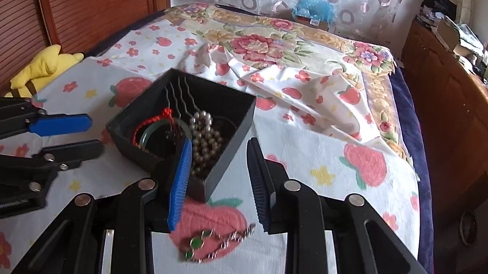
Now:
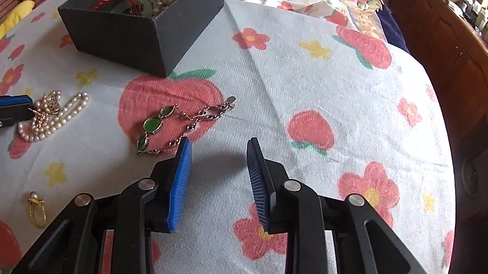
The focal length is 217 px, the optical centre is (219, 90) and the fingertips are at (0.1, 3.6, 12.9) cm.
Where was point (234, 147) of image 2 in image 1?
[251, 260]
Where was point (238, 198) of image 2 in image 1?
out of view
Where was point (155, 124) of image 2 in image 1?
[199, 243]
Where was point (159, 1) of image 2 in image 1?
[198, 132]
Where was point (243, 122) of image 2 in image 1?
[259, 243]
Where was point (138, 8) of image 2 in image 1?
[178, 128]
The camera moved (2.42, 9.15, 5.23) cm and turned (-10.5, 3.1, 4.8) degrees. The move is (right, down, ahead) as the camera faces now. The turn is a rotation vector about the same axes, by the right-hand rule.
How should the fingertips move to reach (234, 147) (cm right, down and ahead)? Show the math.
In image 1: (251, 260)
Lens distortion: too large to triangulate
Depth ≈ 13.3 cm
Right of the camera = (x − centre x) × depth ÷ focal length = (234 − 219) × 13.3 ÷ 217 = 0.9 cm
Down from the camera = (y − centre y) × depth ÷ focal length = (147 − 90) × 13.3 ÷ 217 = 3.5 cm
From the fingertips = (right, down, depth) − fingertips = (0.9, 3.5, 13.3) − (0.1, 3.6, 12.9) = (0.8, -0.1, 0.4) cm
Would closing now pinch that exact spot? yes
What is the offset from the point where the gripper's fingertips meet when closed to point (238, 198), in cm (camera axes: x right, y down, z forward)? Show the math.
In image 1: out of view, so can't triangulate
Depth ≈ 11.2 cm
Right of the camera ≈ 1.1 cm
Down from the camera ≈ 6.2 cm
From the fingertips = (right, down, depth) − fingertips = (1.1, 6.2, 11.2) − (0.1, 3.6, 12.9) = (1.0, 2.6, -1.7) cm
Would closing now pinch that exact spot? no
